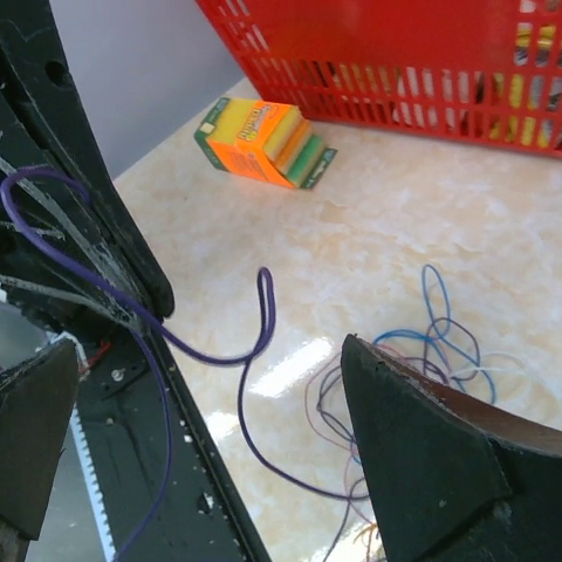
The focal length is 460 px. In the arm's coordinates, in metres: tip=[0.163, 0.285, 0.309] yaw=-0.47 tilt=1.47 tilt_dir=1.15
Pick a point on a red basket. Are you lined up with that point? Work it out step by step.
Red basket: at (494, 73)
Going straight down, the gripper lands at: (363, 493)
Error right in the image ≈ 0.181 m
Error up in the image ≈ 0.298 m
Image right, in the arm's axes = (cos(yaw), sin(yaw)) = (cos(-0.47), sin(-0.47)) = (0.892, -0.453)
Image up, in the arm's axes = (-sin(yaw), cos(yaw)) = (0.453, 0.892)
Move = error right × image right + error up × image up = 0.181 × (0.892, -0.453) + 0.298 × (0.453, 0.892) = (0.296, 0.184) m
New position = tip + move = (0.163, 0.285) + (0.296, 0.184) = (0.459, 0.469) m
Distance to move = √(0.296² + 0.184²) = 0.349 m
Lined up (within 0.02 m)? 0.349 ≥ 0.02, so no
